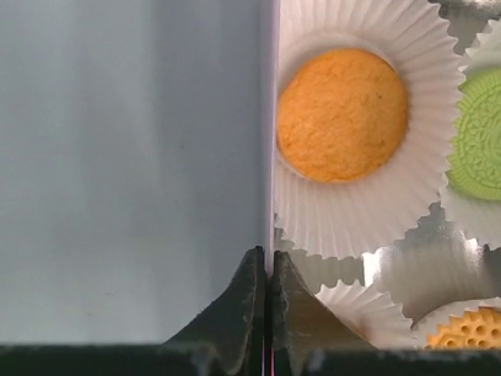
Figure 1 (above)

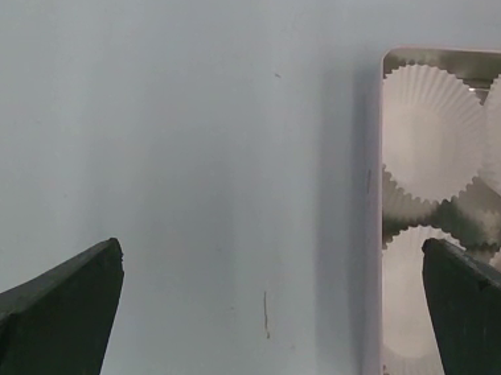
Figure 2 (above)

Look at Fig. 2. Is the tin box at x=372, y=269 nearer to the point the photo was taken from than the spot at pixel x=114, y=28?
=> Yes
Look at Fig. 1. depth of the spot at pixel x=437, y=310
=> The camera is 0.174 m from the spot at pixel x=437, y=310.
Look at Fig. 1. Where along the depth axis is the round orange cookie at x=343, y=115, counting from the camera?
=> The depth is 0.149 m.
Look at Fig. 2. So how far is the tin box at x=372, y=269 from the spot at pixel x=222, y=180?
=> Roughly 0.101 m in a straight line.
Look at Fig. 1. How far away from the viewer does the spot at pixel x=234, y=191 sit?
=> The spot at pixel x=234, y=191 sits about 0.172 m away.
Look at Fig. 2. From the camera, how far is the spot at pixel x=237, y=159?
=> Maybe 0.308 m.
